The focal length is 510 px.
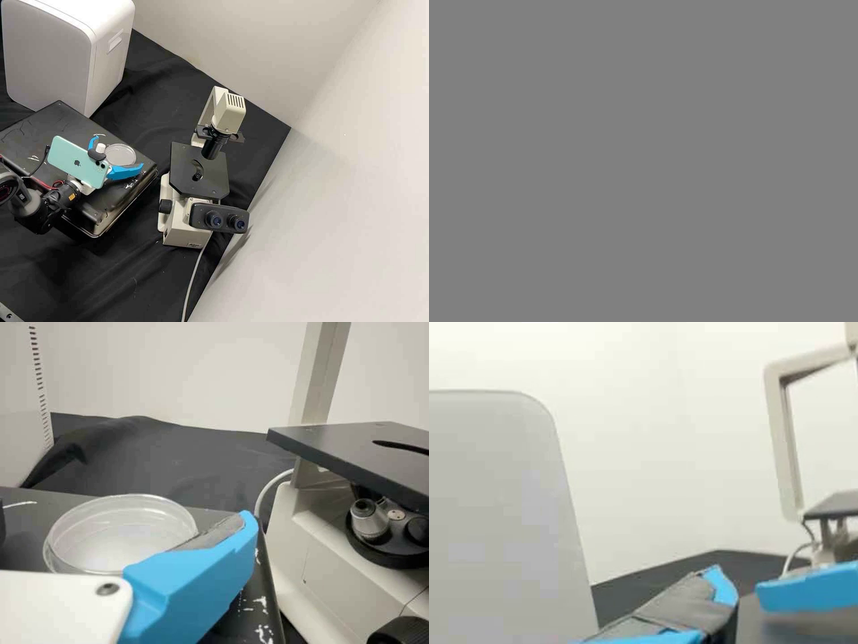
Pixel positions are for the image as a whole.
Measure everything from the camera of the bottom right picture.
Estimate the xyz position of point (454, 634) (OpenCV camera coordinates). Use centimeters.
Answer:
(-16.0, 12.8, 42.9)

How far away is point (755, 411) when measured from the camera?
123.2cm

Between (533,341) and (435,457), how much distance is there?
2.743 feet

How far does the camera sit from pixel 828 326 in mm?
1057

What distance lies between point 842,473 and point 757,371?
1.033 feet

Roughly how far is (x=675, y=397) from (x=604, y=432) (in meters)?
0.23

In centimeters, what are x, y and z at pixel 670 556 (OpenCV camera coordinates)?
(7.3, 19.5, 134.7)

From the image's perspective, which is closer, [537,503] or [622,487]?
[537,503]

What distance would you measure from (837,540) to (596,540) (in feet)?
2.25

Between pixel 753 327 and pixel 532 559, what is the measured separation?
91.3 cm

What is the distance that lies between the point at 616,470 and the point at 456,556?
2.832 feet

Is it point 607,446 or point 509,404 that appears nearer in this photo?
point 509,404

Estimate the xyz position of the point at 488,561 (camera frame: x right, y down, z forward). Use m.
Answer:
(-0.138, 0.070, 0.450)

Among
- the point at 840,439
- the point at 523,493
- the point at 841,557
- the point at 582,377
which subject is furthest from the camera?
the point at 582,377

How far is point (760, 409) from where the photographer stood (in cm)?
121.8

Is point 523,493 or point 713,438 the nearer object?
point 523,493

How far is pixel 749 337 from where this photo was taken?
121.2 centimetres

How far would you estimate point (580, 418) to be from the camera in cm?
125.6

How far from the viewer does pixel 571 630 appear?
48.1 centimetres

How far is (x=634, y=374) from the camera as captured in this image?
4.391 feet

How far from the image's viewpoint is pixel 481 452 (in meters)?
0.46

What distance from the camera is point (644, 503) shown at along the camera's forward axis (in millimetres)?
1323

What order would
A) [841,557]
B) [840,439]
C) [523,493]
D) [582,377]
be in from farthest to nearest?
[582,377], [840,439], [841,557], [523,493]
